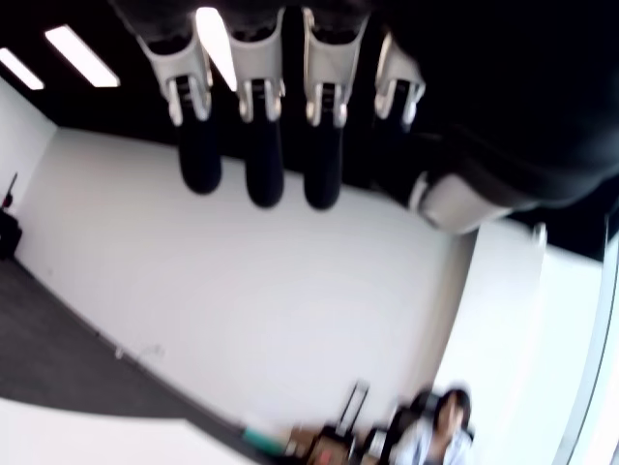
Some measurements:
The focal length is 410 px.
<question>quick q: the spot at pixel (45,423) farther from cam than the spot at pixel (191,449)? (Y/N)</question>
<answer>N</answer>
<question>The person is how far from the camera? I need it in cm.</question>
<answer>157.3</answer>
<question>From where the camera stands, is the spot at pixel (96,443) or the spot at pixel (141,446) closer?</question>
<answer>spot at pixel (96,443)</answer>
